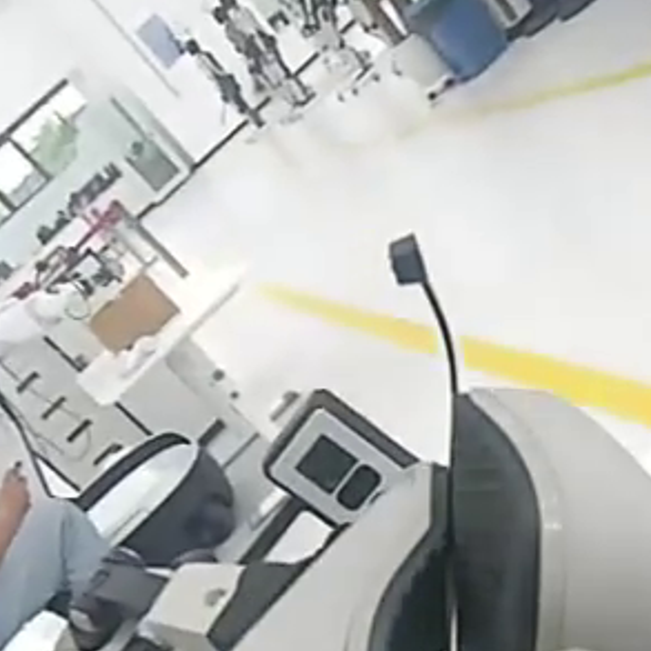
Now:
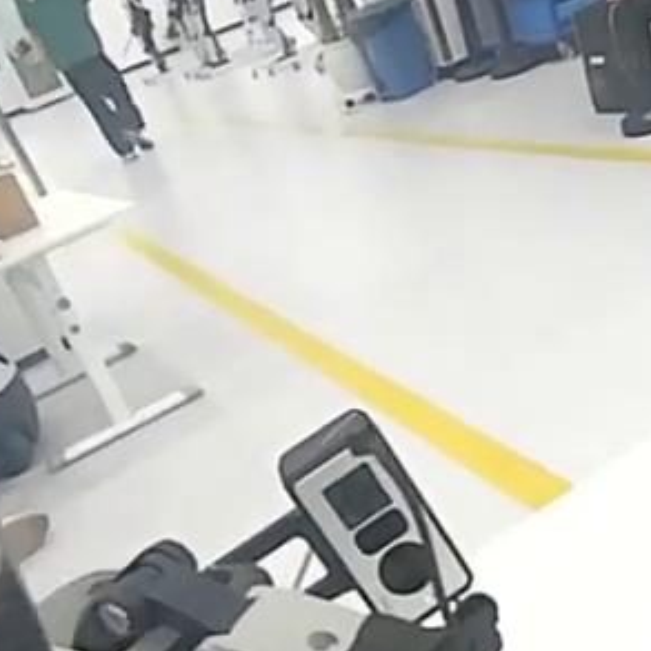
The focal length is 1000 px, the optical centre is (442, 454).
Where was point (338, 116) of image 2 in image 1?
[426, 111]
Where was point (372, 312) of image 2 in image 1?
[502, 291]
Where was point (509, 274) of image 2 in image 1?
[624, 213]
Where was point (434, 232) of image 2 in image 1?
[542, 194]
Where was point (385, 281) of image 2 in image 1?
[507, 257]
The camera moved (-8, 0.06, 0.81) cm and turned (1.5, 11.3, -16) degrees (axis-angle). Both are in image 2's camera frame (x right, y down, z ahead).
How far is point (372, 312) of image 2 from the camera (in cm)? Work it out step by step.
Match in image 1: (502, 291)
Lens distortion: small
Corrected for the turn = (502, 291) rotated by (-1.5, -11.3, 16) degrees = (346, 312)
Disparity in x = 346 − 372 = -26 px
Pixels from centre = 346 − 442 = -96 px
Depth = (focal length × move right − pixels from centre × move ahead) ÷ disparity = (1000 × (-8) − (-96) × 0.81) ÷ (-26) = (-8000 − (-77.76)) ÷ (-26) = -7922.24 ÷ (-26) = 304.7 cm
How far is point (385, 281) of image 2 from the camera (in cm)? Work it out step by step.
Match in image 1: (507, 257)
Lens distortion: small
Corrected for the turn = (507, 257) rotated by (-1.5, -11.3, 16) degrees = (360, 282)
Disparity in x = 360 − 385 = -25 px
Pixels from centre = 360 − 442 = -82 px
Depth = (focal length × move right − pixels from centre × move ahead) ÷ disparity = (1000 × (-8) − (-82) × 0.81) ÷ (-25) = (-8000 − (-66.42)) ÷ (-25) = -7933.58 ÷ (-25) = 317.3 cm
